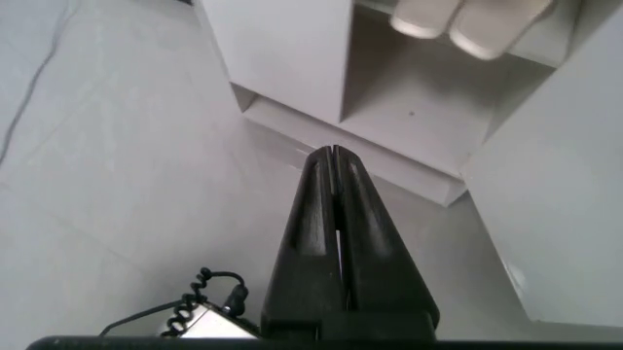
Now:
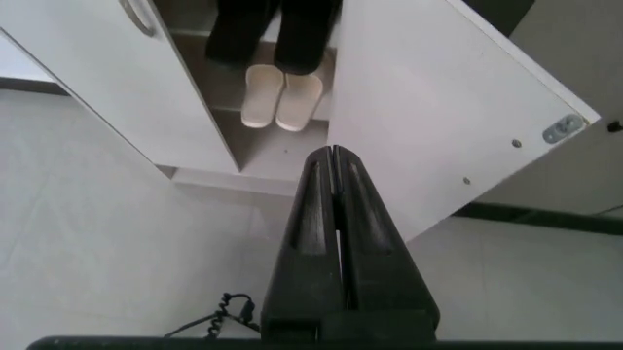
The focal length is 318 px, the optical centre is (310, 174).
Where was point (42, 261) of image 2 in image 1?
[71, 161]
